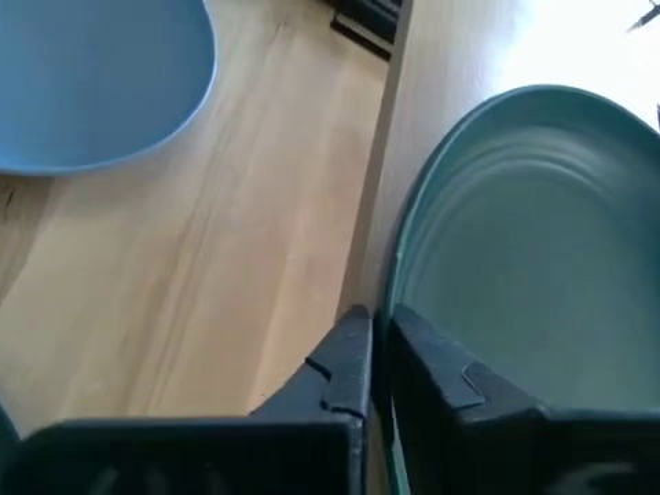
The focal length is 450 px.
Would pixel (615, 325) be farther from the viewpoint than pixel (436, 303)?
yes
Is pixel (624, 450) more in the foreground than pixel (50, 261)?
yes
Compare the depth of pixel (426, 176) and pixel (94, 396); which is closer to the camera? Reply in plain English.
For pixel (426, 176) versus pixel (94, 396), closer to the camera is pixel (426, 176).
